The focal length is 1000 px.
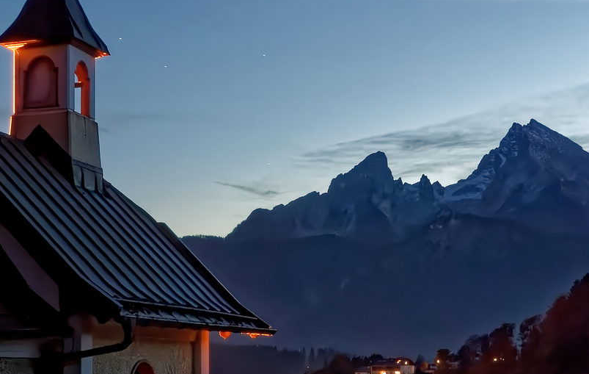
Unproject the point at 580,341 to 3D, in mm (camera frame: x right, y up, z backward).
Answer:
(9752, -5276, -34450)

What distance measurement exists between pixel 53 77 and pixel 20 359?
261 inches

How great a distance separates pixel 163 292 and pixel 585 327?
23093 mm

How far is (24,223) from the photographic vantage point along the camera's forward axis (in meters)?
13.1

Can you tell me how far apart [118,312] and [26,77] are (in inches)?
273

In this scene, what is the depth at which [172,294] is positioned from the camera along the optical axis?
15.6 m

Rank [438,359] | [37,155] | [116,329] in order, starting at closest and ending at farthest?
1. [116,329]
2. [37,155]
3. [438,359]

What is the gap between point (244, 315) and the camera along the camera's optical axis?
58.0 ft

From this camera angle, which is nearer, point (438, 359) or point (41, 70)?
point (41, 70)

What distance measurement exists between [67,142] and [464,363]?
1166 inches

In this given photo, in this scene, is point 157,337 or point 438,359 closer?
point 157,337

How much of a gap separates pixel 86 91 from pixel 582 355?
22055 mm

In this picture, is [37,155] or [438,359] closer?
[37,155]

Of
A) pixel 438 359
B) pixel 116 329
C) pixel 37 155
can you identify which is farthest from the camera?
pixel 438 359

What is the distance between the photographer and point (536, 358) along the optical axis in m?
35.8

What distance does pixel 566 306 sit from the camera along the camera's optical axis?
3607 cm

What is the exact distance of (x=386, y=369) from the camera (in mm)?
55114

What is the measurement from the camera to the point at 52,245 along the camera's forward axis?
13.1 m

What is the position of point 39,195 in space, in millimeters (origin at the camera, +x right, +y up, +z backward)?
(-3905, -122, -15183)

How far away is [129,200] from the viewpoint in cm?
1897

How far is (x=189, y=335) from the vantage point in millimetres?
16300

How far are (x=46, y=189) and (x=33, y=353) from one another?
142 inches

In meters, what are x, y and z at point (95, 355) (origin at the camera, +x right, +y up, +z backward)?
(-2.65, -2.25, -13.12)
